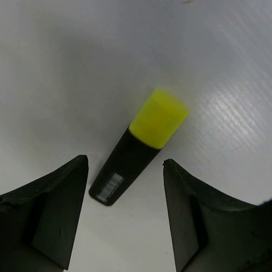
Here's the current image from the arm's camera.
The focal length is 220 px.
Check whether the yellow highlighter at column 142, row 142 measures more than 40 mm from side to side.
No
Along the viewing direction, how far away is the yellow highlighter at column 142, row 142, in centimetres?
14.9
